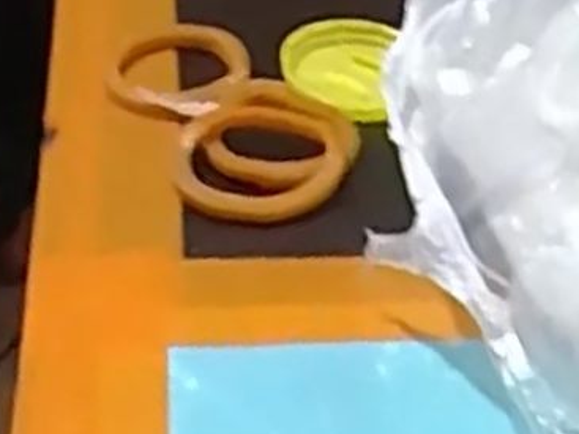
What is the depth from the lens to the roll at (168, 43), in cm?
51.7
